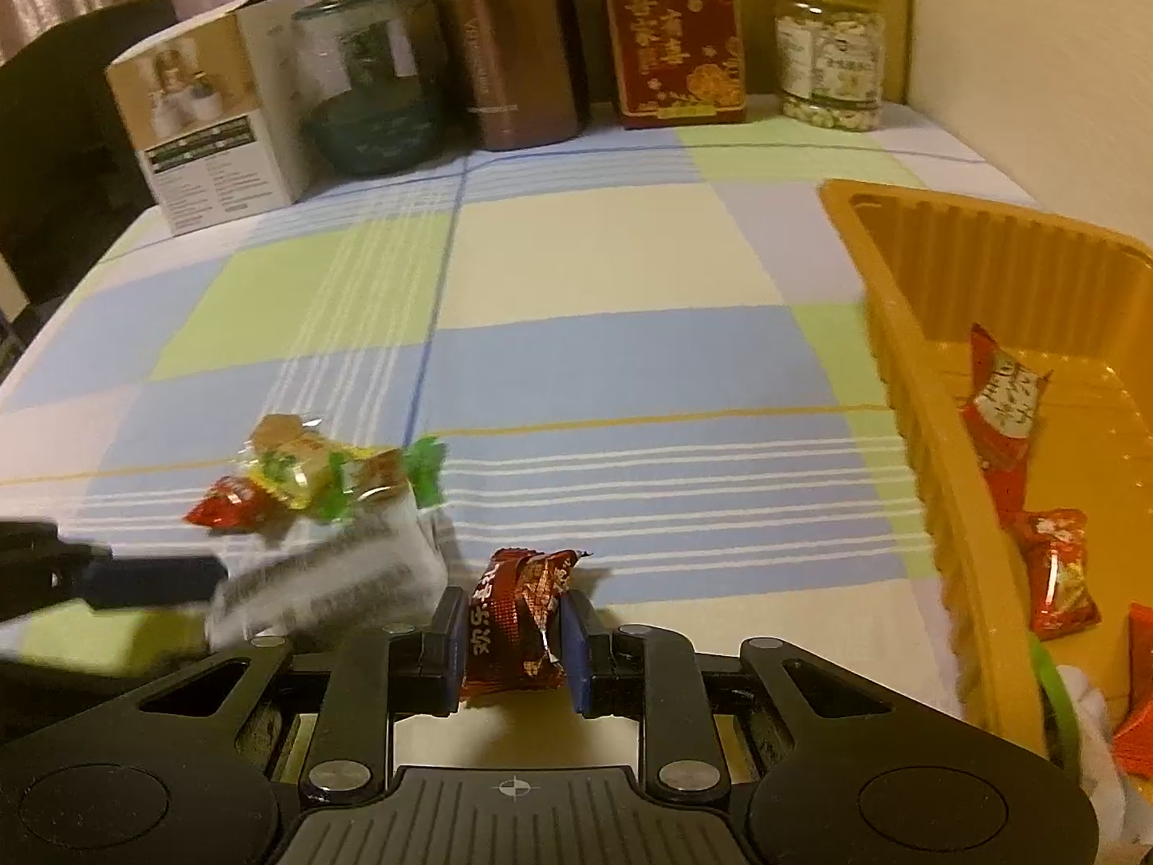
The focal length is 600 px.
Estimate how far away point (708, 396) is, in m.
0.222
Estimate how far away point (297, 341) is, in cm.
30.0
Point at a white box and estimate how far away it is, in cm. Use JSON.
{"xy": [212, 124], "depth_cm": 37.5}
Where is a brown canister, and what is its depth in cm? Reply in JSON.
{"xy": [507, 36], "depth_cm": 36.4}
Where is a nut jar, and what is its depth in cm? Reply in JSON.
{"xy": [830, 52], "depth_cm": 34.5}
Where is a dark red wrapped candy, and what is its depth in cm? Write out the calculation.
Position in the image: (515, 614)
Edge pixels: (505, 694), (534, 550)
Apparent span = √((534 - 505)² + (694 - 550)²) = 147 px
Actual span ≈ 3.7 cm
Distance = focal length · actual span / apparent span = 600 · 3.7 / 147 = 15.1 cm
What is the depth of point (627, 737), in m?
0.144
